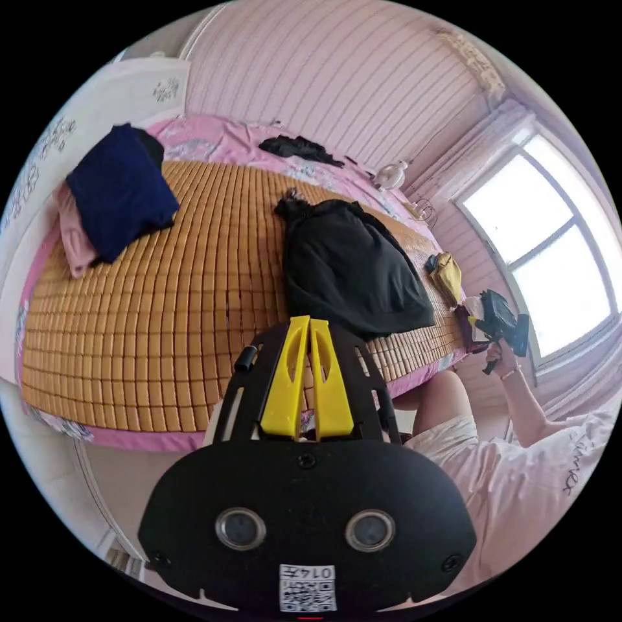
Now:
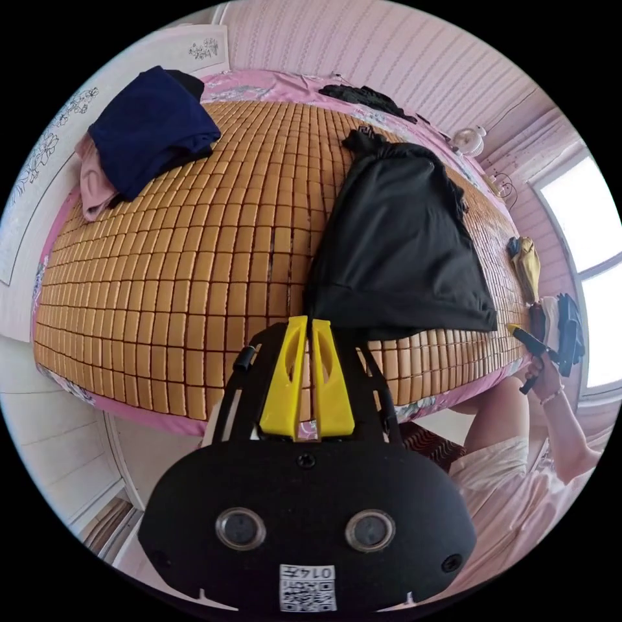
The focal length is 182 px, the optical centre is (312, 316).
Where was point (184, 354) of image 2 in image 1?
[175, 385]
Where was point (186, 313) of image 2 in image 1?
[173, 356]
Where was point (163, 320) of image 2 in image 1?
[155, 363]
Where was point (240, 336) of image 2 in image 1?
[214, 369]
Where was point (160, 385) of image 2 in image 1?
[158, 411]
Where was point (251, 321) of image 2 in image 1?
[220, 357]
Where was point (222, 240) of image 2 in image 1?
[192, 302]
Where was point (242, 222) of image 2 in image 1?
[205, 288]
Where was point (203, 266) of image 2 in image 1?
[181, 322]
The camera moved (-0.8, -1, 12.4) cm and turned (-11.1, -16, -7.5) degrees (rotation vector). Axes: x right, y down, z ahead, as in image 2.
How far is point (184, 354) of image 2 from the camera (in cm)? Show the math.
Same point in image 1: (175, 385)
Lens distortion: too large to triangulate
Estimated depth ≈ 18.3 cm
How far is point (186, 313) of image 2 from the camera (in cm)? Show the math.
Same point in image 1: (173, 356)
Lens distortion: too large to triangulate
Estimated depth ≈ 19.3 cm
